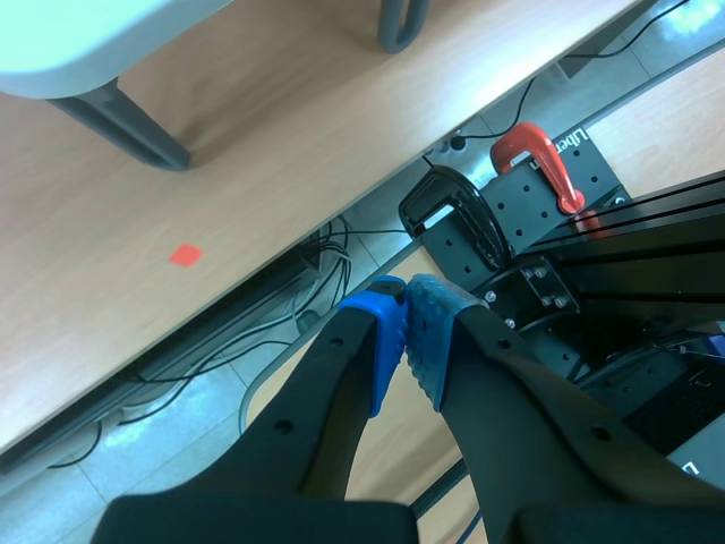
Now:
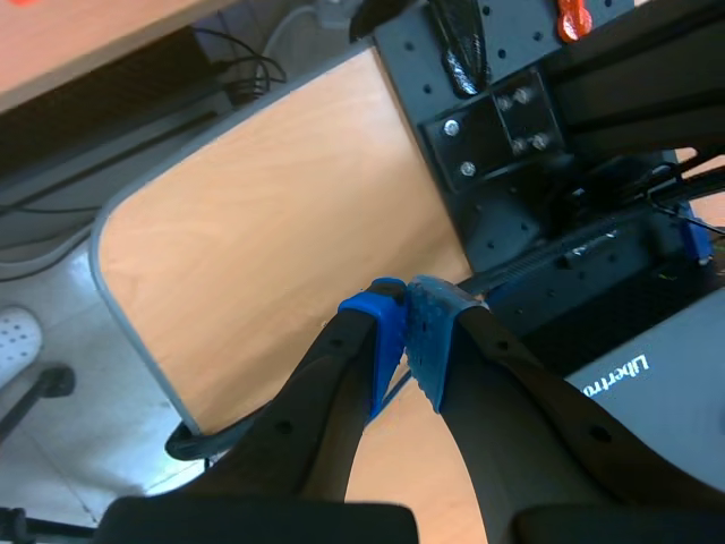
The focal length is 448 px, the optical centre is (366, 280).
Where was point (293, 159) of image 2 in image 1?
hidden
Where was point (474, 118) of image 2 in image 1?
[507, 285]
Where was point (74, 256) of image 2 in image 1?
[184, 394]
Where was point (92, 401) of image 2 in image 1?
hidden
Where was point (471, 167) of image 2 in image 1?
[512, 321]
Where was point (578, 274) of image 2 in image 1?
[622, 389]
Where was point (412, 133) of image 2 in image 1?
hidden
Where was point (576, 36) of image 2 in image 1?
[574, 209]
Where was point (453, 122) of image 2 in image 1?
[491, 292]
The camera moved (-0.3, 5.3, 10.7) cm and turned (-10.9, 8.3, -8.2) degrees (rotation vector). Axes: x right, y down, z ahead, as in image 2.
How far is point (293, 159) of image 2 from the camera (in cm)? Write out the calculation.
Same point in image 1: hidden, so can't triangulate
Estimated depth: about 30.6 cm
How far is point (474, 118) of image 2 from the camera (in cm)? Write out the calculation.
Same point in image 1: (507, 285)
Lens distortion: small
With the camera's turn undone = (507, 285) rotated by (10.9, -8.3, 8.2) degrees = (444, 216)
Parallax in y = 216 - 118 = 98 px
Pixels from centre = 216 - 280 = -64 px
Depth = (focal length * move down - pixels from centre * move ahead) / parallax = (448 * 5.3 - (-64) * 10.7) / 98 = (2374.4 - (-684.8)) / 98 = 3059.2 / 98 = 31.2 cm
